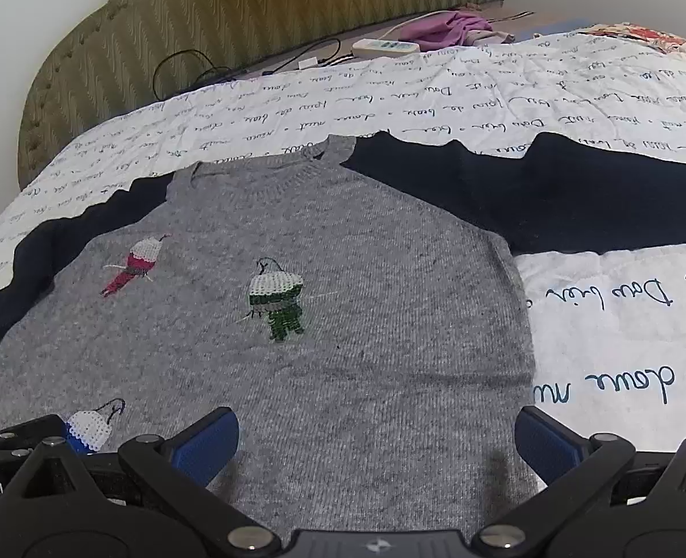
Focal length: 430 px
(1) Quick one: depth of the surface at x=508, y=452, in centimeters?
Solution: 15.8 centimeters.
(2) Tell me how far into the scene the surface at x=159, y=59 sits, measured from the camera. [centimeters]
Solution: 94.4 centimeters.
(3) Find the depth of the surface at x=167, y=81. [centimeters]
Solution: 98.6 centimeters.
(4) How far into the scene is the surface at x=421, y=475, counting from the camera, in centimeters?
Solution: 15.9 centimeters.
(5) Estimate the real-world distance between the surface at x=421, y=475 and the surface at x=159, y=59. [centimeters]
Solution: 114.1 centimeters.
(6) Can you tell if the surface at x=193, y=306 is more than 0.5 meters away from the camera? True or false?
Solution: False.
